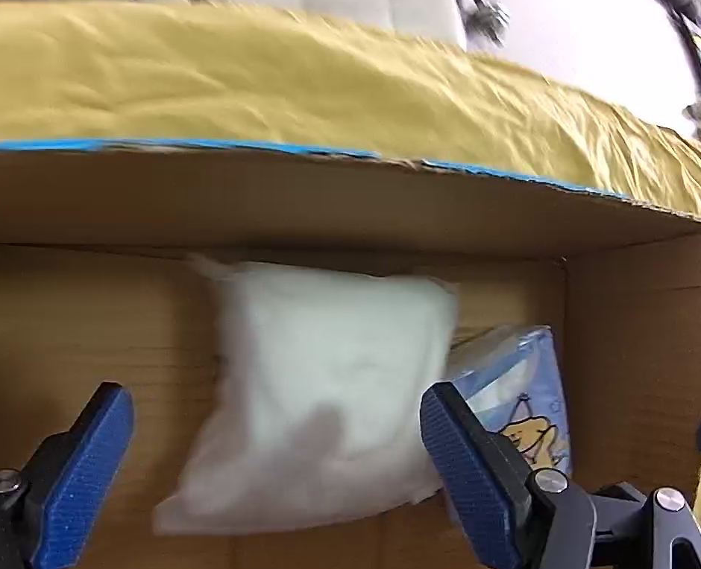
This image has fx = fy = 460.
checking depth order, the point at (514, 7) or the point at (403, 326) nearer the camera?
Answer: the point at (403, 326)
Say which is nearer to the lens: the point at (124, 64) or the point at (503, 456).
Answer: the point at (503, 456)
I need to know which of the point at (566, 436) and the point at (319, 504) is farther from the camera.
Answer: the point at (566, 436)
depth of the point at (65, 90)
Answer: 17.7 cm
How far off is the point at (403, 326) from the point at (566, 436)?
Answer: 12.4 cm
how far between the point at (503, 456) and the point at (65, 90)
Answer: 23.2 cm
